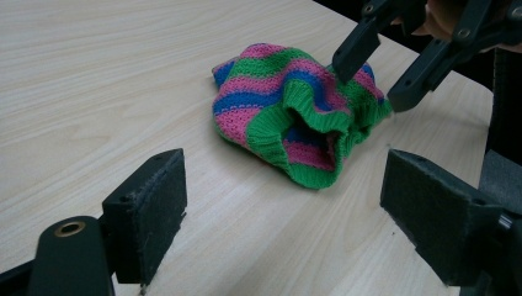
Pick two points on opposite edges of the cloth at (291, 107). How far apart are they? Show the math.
Actual size ≈ 8.2 cm
Endpoints: (261, 158), (318, 63)
Size in pixels = √((318 − 261)² + (158 − 63)²) = 111 px
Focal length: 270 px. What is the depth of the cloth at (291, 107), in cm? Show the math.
Distance = focal length × actual size ÷ size in pixels = 270 × 8.2 ÷ 111 = 19.9 cm
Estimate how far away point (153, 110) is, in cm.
21.5
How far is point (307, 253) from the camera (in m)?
0.16
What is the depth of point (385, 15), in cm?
18.2
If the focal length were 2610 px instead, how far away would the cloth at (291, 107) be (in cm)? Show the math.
Distance = focal length × actual size ÷ size in pixels = 2610 × 8.2 ÷ 111 = 192.8 cm
